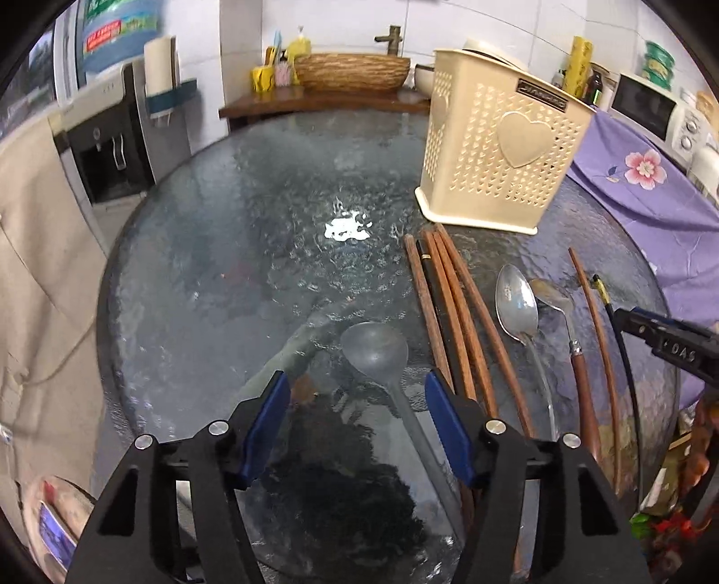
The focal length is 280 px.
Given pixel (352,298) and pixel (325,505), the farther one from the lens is pixel (352,298).
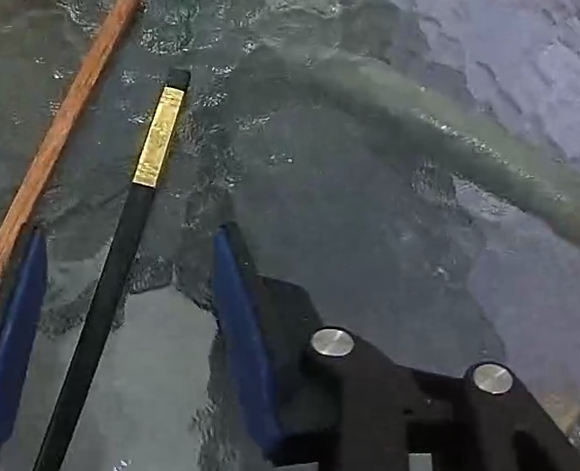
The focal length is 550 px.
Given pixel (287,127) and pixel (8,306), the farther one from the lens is pixel (287,127).
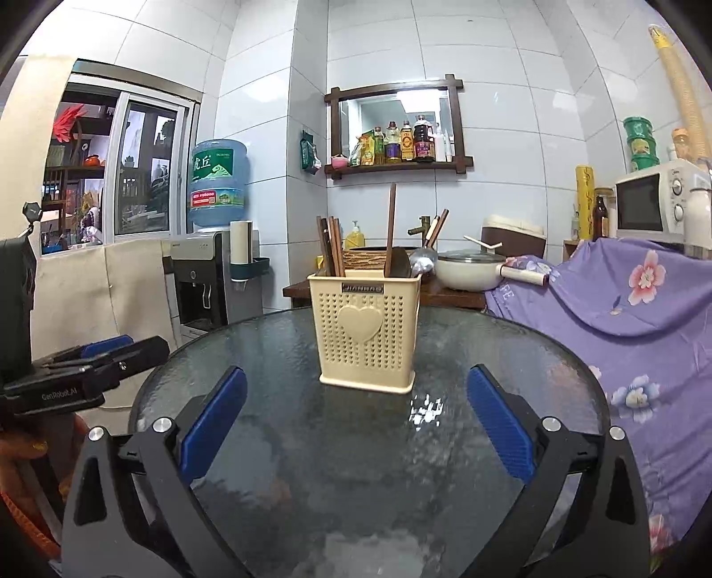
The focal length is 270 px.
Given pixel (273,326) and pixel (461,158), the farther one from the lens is pixel (461,158).
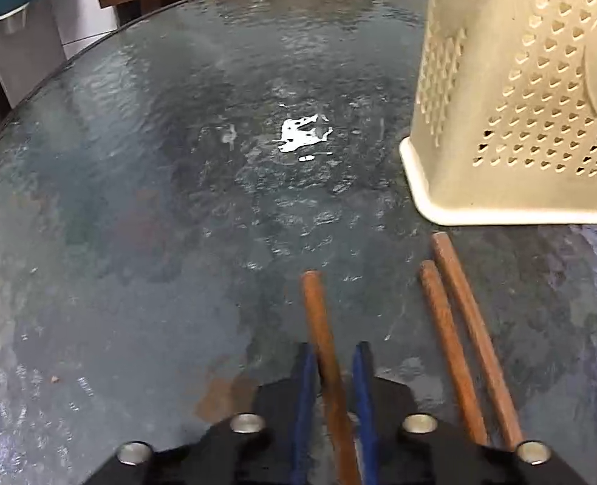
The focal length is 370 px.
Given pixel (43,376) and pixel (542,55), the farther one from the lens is pixel (43,376).
